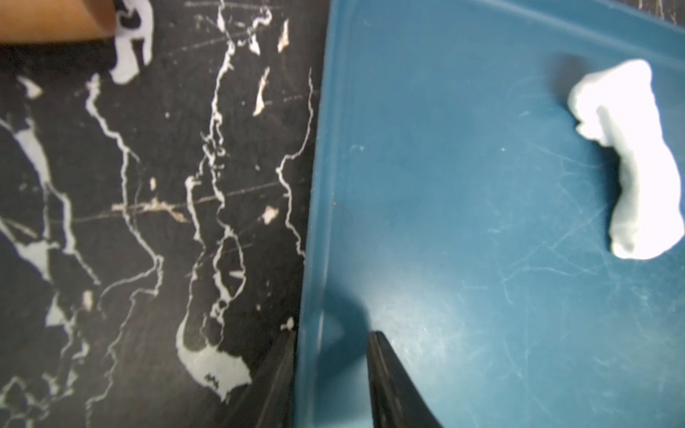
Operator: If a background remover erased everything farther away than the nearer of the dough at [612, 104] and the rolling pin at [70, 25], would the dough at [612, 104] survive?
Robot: no
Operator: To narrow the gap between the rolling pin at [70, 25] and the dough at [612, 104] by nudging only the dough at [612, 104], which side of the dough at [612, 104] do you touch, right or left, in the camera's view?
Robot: right
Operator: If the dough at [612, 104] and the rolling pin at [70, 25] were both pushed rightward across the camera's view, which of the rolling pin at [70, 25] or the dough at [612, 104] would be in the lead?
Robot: the dough
